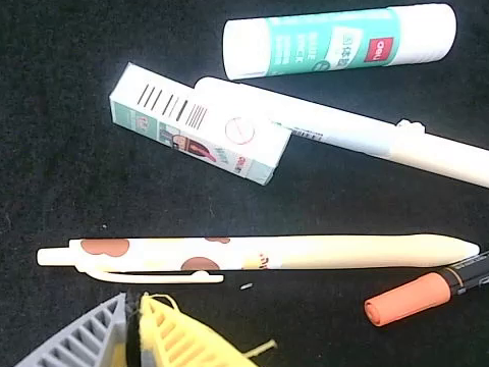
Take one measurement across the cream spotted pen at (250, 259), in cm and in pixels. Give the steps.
True size ≈ 15.0 cm
Opposite edges: (38, 262), (473, 256)
Apparent size = √((473 − 38)² + (262 − 256)²) = 435 px
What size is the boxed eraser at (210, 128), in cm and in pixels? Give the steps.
True size ≈ 6.2 cm
Opposite edges: (115, 88), (279, 158)
Apparent size = √((279 − 115)² + (158 − 88)²) = 178 px
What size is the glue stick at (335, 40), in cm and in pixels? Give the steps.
True size ≈ 8.8 cm
Opposite edges: (223, 50), (456, 31)
Apparent size = √((456 − 223)² + (50 − 31)²) = 234 px
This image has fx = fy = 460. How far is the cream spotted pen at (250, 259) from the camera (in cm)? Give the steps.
Distance from the camera = focal length × true size / apparent size = 460 × 15.0 / 435 = 15.9 cm
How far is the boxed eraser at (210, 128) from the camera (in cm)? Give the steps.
Distance from the camera = focal length × true size / apparent size = 460 × 6.2 / 178 = 16.0 cm
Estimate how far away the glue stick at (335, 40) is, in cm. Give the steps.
Distance from the camera = focal length × true size / apparent size = 460 × 8.8 / 234 = 17.3 cm
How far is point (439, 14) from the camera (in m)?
0.174
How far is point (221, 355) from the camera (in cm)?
10.5
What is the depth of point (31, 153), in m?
0.171
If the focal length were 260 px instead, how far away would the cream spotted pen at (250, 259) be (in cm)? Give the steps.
Distance from the camera = focal length × true size / apparent size = 260 × 15.0 / 435 = 9.0 cm
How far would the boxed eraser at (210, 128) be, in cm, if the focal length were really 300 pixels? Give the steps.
Distance from the camera = focal length × true size / apparent size = 300 × 6.2 / 178 = 10.4 cm
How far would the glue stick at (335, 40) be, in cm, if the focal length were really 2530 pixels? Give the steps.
Distance from the camera = focal length × true size / apparent size = 2530 × 8.8 / 234 = 95.1 cm
